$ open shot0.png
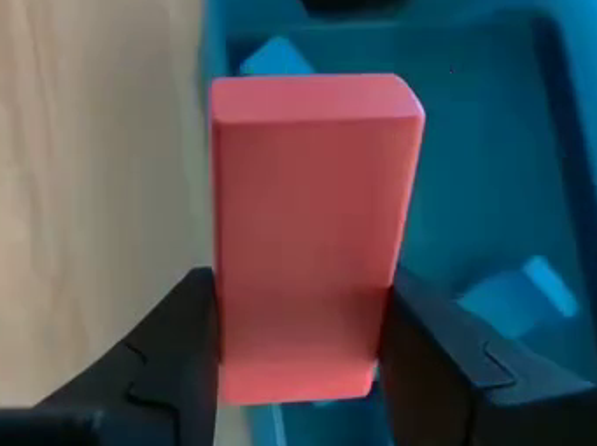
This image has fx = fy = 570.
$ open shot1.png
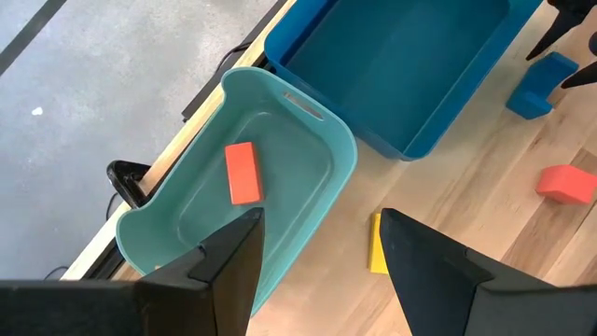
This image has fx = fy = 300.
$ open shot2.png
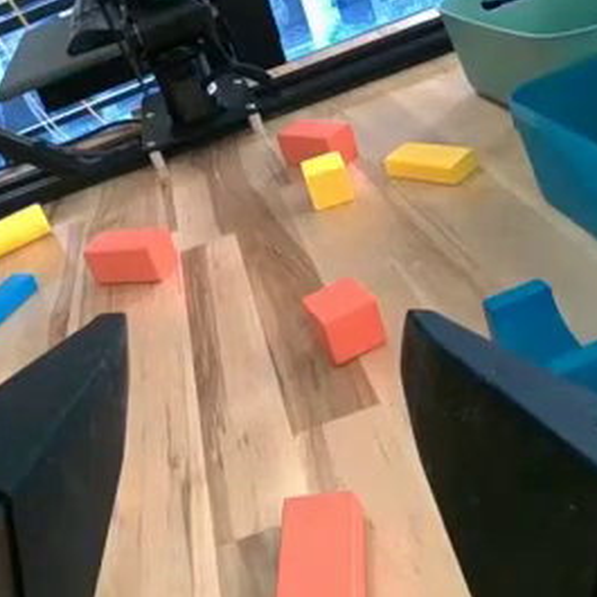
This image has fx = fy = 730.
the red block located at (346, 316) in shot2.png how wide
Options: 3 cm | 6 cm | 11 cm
3 cm

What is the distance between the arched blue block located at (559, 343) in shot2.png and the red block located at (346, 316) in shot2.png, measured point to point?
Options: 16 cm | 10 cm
10 cm

